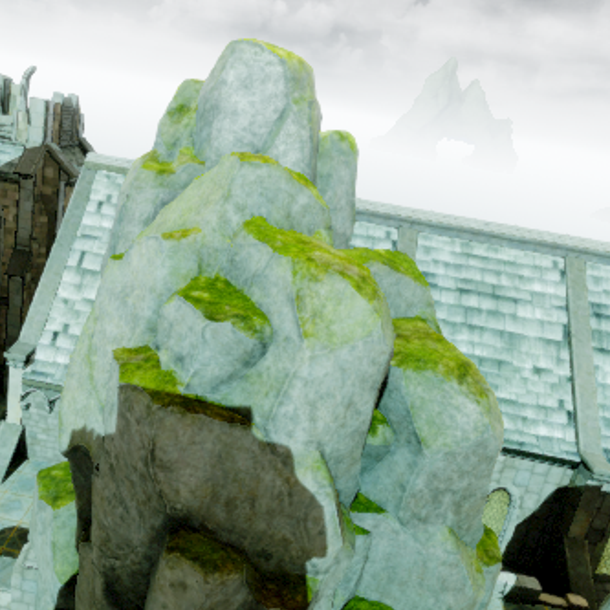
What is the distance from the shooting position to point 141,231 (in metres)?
10.9

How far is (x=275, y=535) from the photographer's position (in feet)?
26.6

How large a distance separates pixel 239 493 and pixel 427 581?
4.06m

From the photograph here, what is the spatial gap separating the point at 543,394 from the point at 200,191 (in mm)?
15135

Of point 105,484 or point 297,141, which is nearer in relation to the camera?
point 105,484

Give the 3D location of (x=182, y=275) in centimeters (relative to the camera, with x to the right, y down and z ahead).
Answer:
(-192, -47, 881)

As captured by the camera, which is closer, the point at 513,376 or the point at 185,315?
the point at 185,315

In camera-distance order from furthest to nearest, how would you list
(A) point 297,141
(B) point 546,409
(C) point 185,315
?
(B) point 546,409 > (A) point 297,141 > (C) point 185,315

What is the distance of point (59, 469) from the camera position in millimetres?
12686

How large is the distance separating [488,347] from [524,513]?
539 cm

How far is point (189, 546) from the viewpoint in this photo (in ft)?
24.6

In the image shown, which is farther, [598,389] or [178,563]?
[598,389]

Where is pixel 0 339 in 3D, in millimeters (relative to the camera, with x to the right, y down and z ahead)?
(-15187, 1693, 27655)

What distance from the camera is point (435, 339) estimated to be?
10240 mm

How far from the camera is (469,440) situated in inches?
366

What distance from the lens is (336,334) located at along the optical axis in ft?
25.6

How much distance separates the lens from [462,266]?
71.3ft

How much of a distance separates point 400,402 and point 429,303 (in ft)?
7.58

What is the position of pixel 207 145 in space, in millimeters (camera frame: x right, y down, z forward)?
(-1981, -3215, 11370)

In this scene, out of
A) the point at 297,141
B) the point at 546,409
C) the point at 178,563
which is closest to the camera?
the point at 178,563

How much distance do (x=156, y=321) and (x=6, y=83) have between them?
2638cm

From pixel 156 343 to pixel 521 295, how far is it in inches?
636

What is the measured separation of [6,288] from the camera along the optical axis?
2681cm
